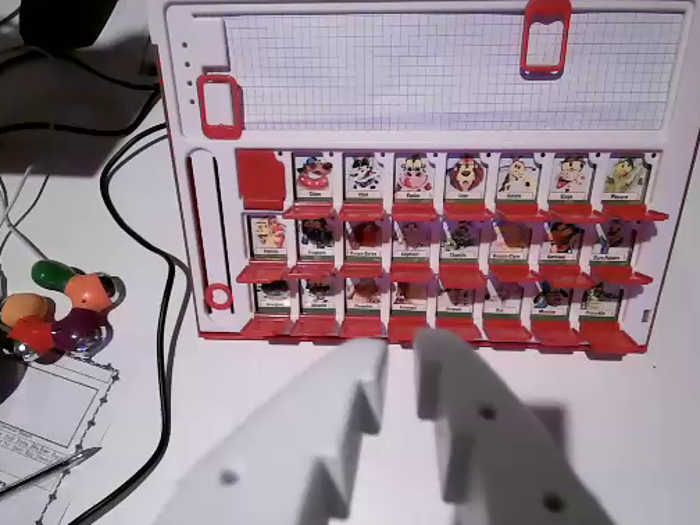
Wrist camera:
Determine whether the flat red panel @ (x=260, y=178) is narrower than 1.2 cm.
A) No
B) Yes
A)
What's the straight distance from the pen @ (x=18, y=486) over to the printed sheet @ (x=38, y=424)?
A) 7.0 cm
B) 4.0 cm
B)
